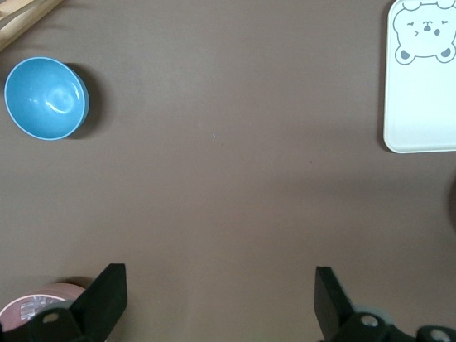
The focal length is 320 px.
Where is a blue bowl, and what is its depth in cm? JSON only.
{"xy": [46, 96], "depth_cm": 56.2}
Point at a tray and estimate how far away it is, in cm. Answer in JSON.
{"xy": [444, 84], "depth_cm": 55.9}
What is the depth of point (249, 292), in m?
0.645
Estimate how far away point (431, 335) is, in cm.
9.9
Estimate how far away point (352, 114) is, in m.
0.575
